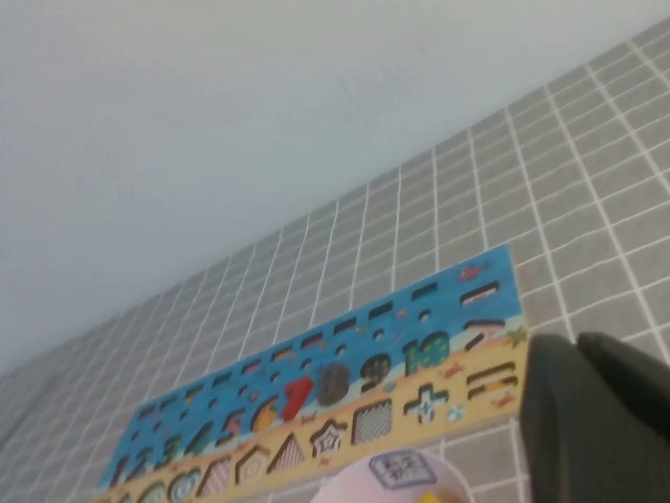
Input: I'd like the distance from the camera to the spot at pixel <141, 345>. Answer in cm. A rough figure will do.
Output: The spot at pixel <141, 345> sits 90cm from the camera.
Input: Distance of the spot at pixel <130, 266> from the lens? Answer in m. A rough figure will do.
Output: The spot at pixel <130, 266> sits 0.99m from the camera.
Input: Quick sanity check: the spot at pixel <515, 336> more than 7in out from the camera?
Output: Yep
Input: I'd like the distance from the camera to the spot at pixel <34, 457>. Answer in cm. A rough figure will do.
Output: Along the camera's viewing axis, the spot at pixel <34, 457> is 83cm out.
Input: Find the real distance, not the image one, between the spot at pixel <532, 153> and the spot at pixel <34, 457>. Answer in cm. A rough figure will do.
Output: The direct distance between the spot at pixel <532, 153> and the spot at pixel <34, 457> works out to 72cm.
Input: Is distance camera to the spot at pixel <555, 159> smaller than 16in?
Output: Nope
